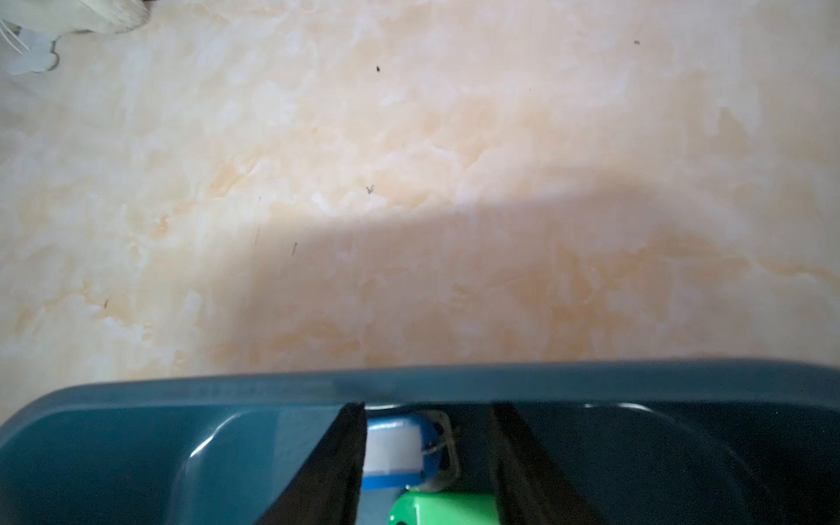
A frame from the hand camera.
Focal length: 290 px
Input: Sideways adjustment for the blue-tagged key at pixel (393, 449)?
Output: Probably 1.2 centimetres to the left.
Input: How far must I push the gripper forward so the fingertips line up with the blue-tagged key at pixel (393, 449)?
Output: 0.6 centimetres ahead.
Input: How far above or below the gripper's pointing line does the blue-tagged key at pixel (393, 449) sit in the in-hand camera?
Output: 2.1 centimetres down in the wrist view.
